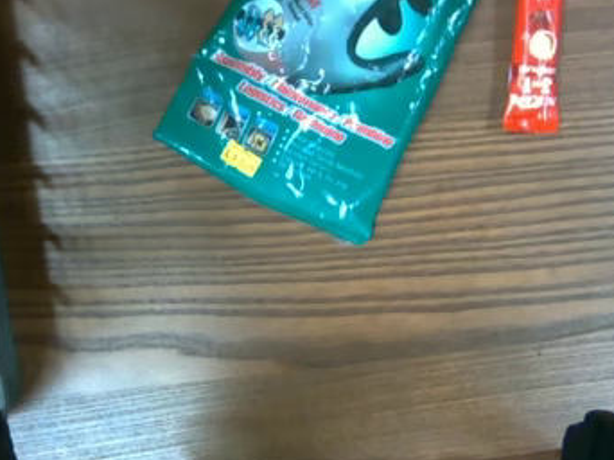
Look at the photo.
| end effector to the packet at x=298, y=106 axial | 10 inches. |
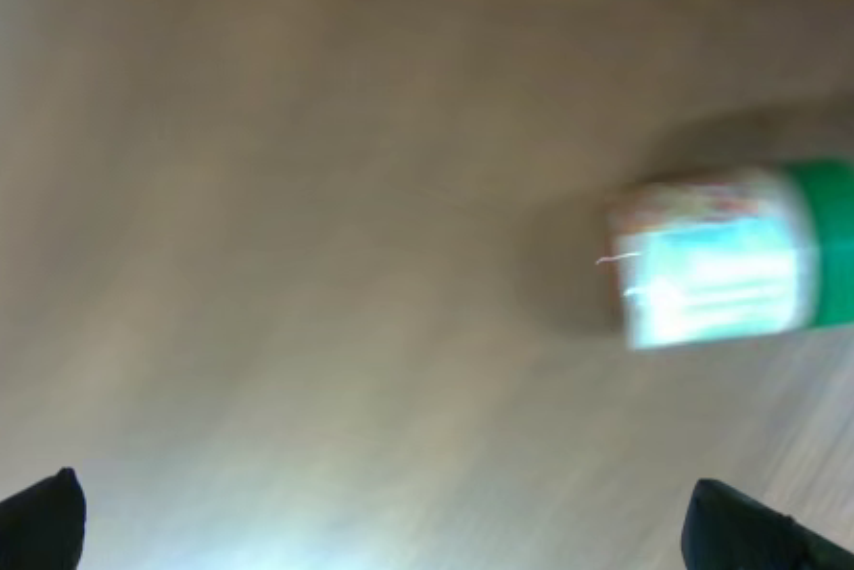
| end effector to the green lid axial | 6 inches. |
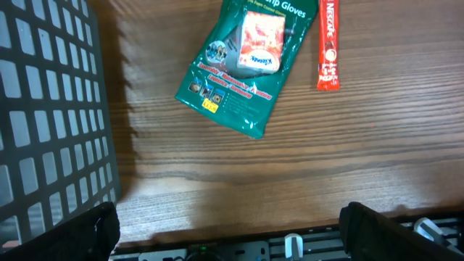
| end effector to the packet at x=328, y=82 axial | 11 inches. |
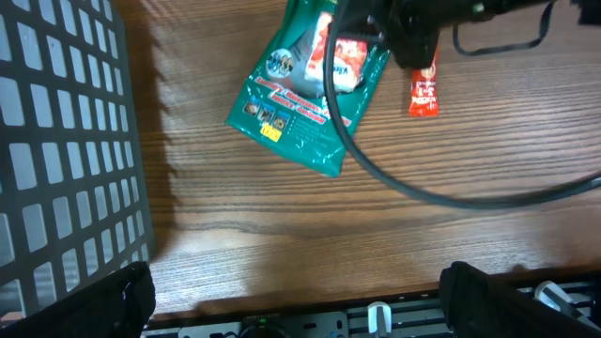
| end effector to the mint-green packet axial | 10 inches. |
